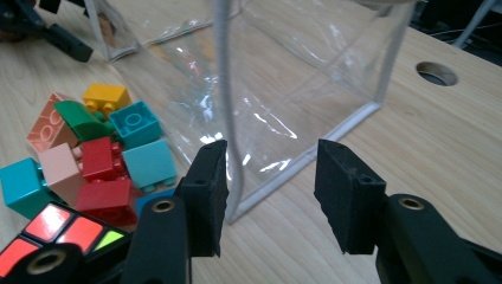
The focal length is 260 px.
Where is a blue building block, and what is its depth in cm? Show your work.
Location: (135, 121)
Edges: (117, 132), (156, 117)
Apparent span = √((156 − 117)² + (132 − 117)²) = 42 px
Real span ≈ 3.1 cm
Distance = focal length × real span / apparent span = 260 × 3.1 / 42 = 19.2 cm
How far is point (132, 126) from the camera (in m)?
0.201
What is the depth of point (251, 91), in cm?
27.7
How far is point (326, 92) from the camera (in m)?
0.283
